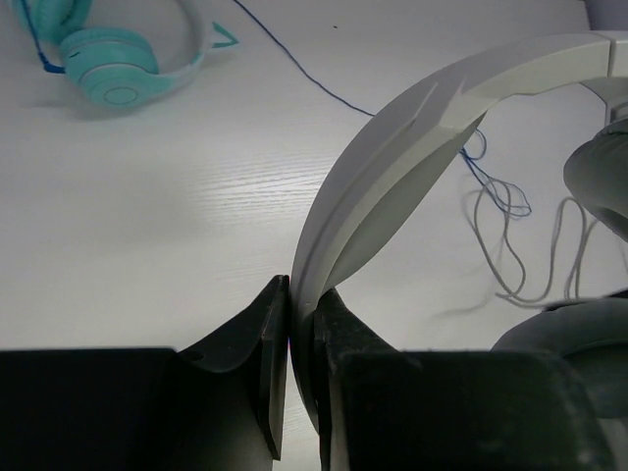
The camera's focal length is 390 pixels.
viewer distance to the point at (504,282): 60 cm
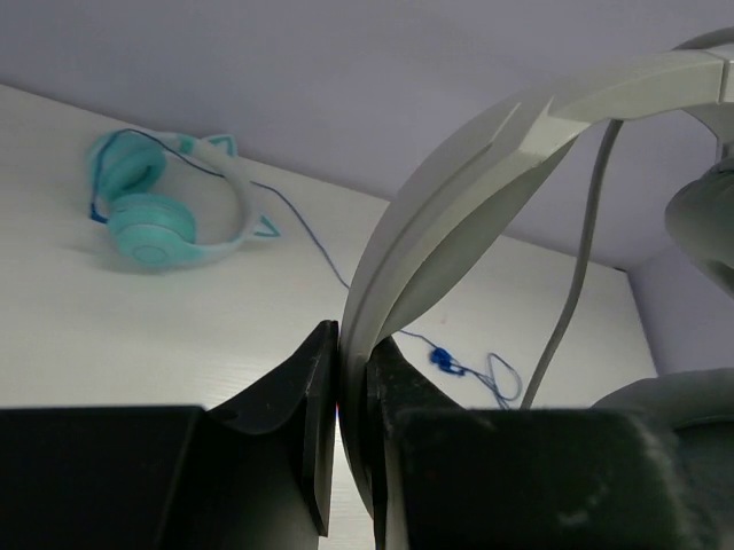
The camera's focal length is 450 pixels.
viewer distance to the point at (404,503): 3 cm
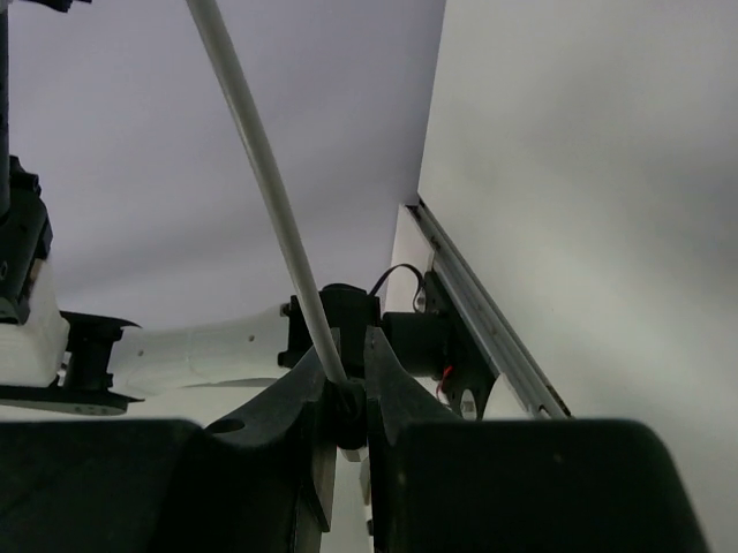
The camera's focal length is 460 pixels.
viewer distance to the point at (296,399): 9 cm
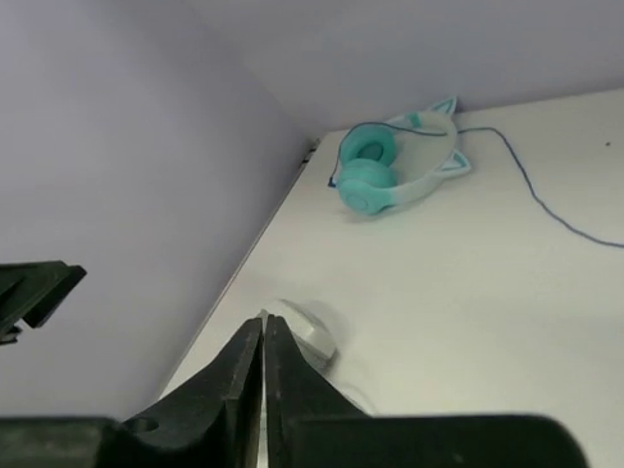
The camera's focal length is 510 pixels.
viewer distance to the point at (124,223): 85 cm
